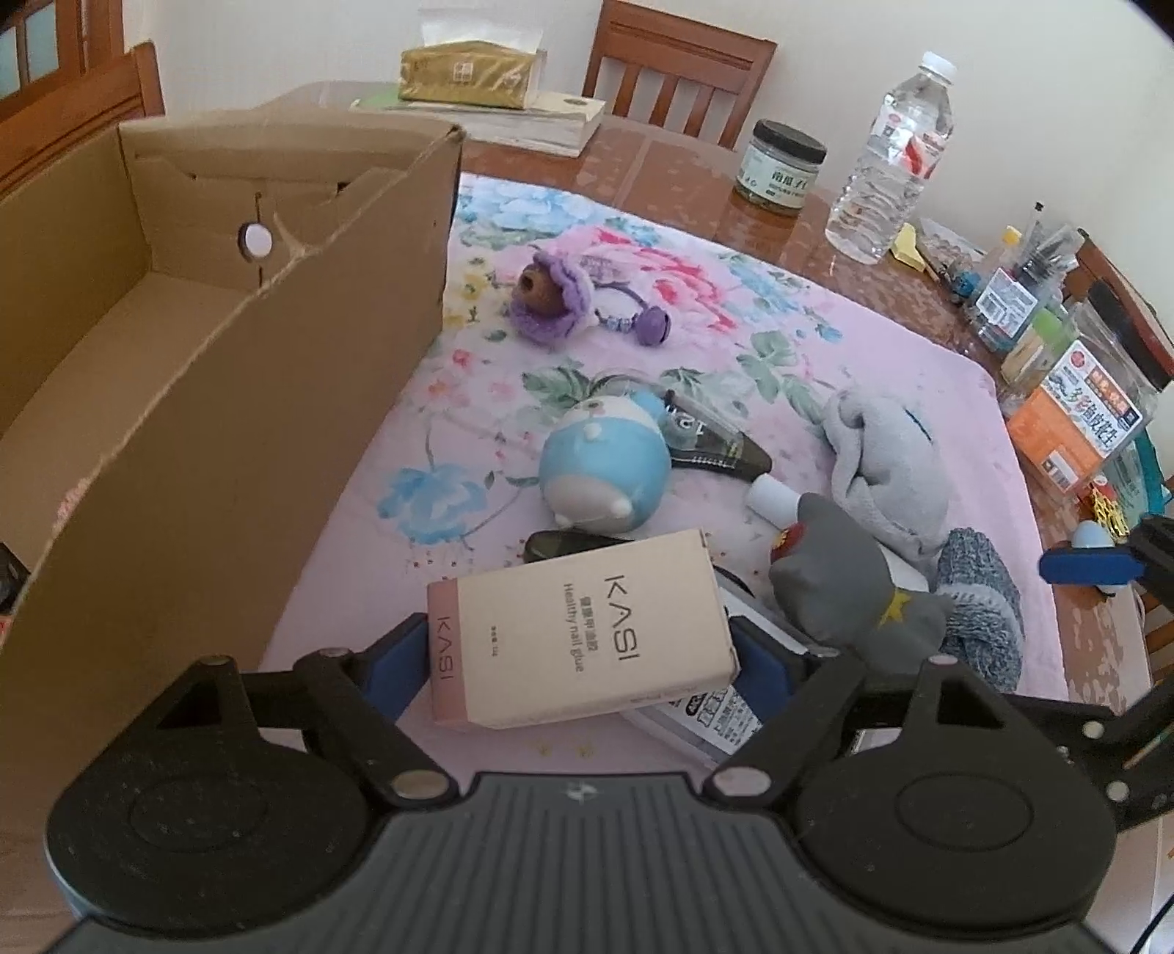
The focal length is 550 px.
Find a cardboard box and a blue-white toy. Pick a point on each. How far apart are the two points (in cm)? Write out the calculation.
Cardboard box: at (613, 627), depth ≈ 13.0 cm
Blue-white toy: at (605, 461), depth ≈ 17.3 cm
Gap in the image plane ≈ 4.3 cm
Depth gap = 17.3 - 13.0 = 4.3 cm
Total distance = sqrt(gap in the image plane^2 + depth gap^2) = sqrt(4.3^2 + 4.3^2) = 6.1 cm
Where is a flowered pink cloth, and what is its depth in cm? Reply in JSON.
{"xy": [442, 498], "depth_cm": 20.1}
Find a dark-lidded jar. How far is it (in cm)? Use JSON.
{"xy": [780, 164], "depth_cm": 40.0}
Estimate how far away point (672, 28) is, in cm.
83.7
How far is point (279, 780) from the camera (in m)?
0.05
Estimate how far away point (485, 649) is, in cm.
13.0
